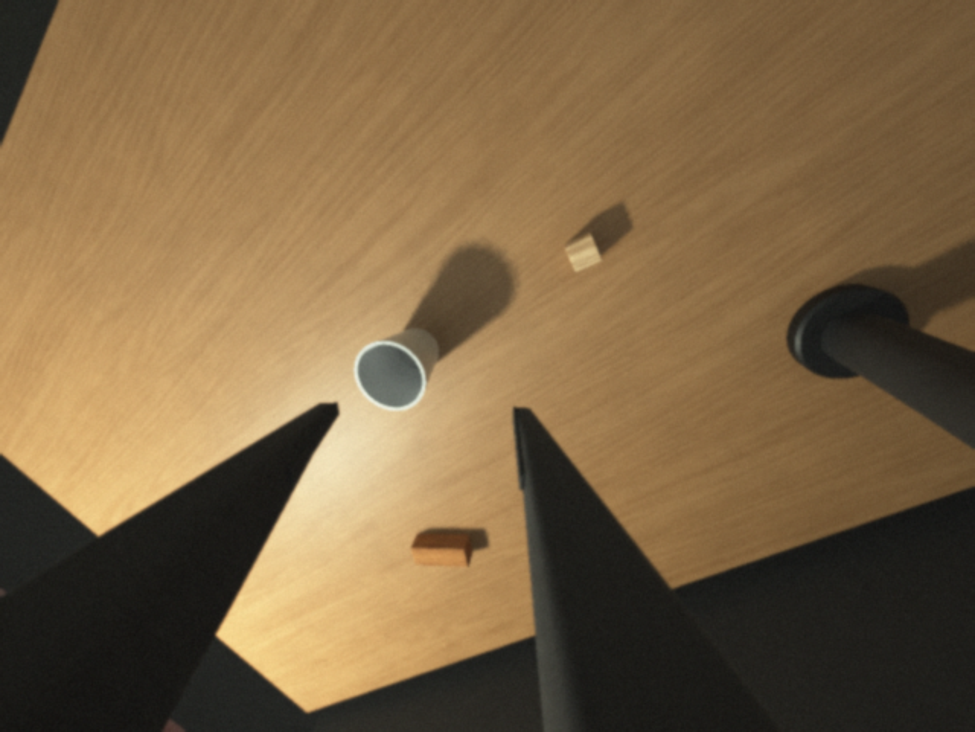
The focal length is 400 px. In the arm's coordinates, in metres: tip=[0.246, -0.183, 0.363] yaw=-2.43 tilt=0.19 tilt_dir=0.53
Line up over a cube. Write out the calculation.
Cube: pixel (582, 252)
Spot straight below the gripper: (527, 262)
Gap right in the image ≈ 0.054 m
Gap up in the image ≈ 0.017 m
Image right, in the arm's axes = (cos(yaw), sin(yaw)) = (cos(-2.43), sin(-2.43)) = (-0.757, -0.653)
Image up, in the arm's axes = (-sin(yaw), cos(yaw)) = (0.653, -0.757)
Move = gap right × image right + gap up × image up = 0.054 × (-0.757, -0.653) + 0.017 × (0.653, -0.757) = (-0.030, -0.048) m
Target = tip + move = (0.246, -0.183) + (-0.030, -0.048) = (0.216, -0.231) m
Distance to move = √((-0.030)² + (-0.048)²) = 0.057 m
Lined up already (within 0.02 m)? 0.057 ≥ 0.02, so no
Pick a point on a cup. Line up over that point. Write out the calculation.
Cup: pixel (396, 368)
Spot straight below the gripper: (527, 262)
Gap right in the image ≈ -0.146 m
Gap up in the image ≈ -0.128 m
Image right, in the arm's axes = (cos(yaw), sin(yaw)) = (cos(-2.43), sin(-2.43)) = (-0.757, -0.653)
Image up, in the arm's axes = (-sin(yaw), cos(yaw)) = (0.653, -0.757)
Move = gap right × image right + gap up × image up = -0.146 × (-0.757, -0.653) + (-0.128) × (0.653, -0.757) = (0.027, 0.192) m
Target = tip + move = (0.246, -0.183) + (0.027, 0.192) = (0.273, 0.009) m
Distance to move = √(0.027² + 0.192²) = 0.194 m
Lined up already (within 0.02 m)? 0.194 ≥ 0.02, so no
